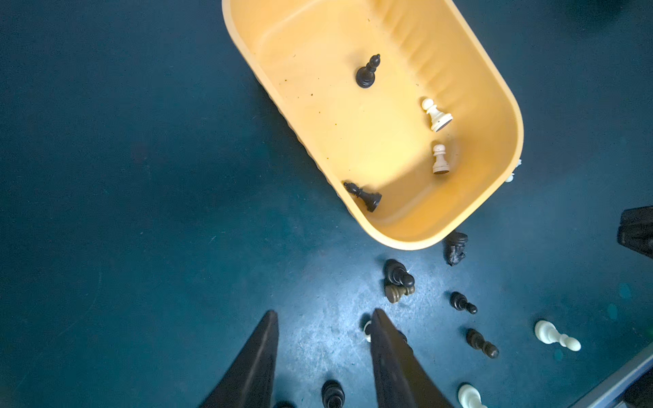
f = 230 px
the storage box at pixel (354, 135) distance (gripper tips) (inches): 6.9
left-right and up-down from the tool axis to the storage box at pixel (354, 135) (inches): right by 1.2, then up by 1.5
